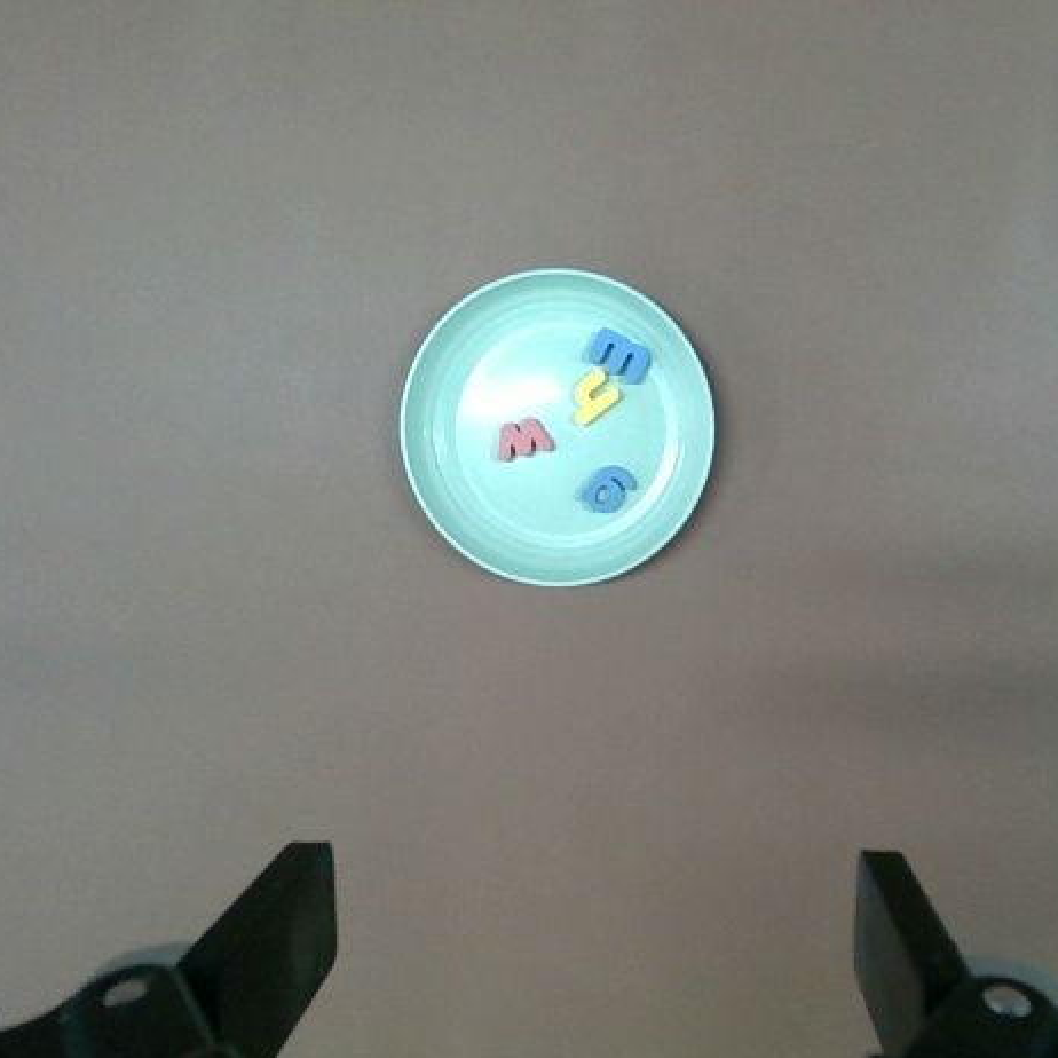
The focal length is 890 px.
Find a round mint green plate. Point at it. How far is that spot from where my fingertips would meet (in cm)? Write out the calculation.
Where the fingertips would meet: pixel (597, 895), depth ≈ 16.4 cm
Round mint green plate: pixel (500, 456), depth ≈ 58.3 cm
Ahead = object depth − fingertip depth = 58.3 − 16.4 = 41.9 cm
Right of the fingertips ≈ -9.0 cm
Down from the fingertips ≈ -12.9 cm
Distance = √(ahead² + right² + down²) = √(41.9² + (-9.0)² + (-12.9)²) = 44.8 cm
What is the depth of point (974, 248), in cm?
57.1
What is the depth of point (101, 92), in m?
0.565
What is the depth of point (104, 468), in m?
0.594
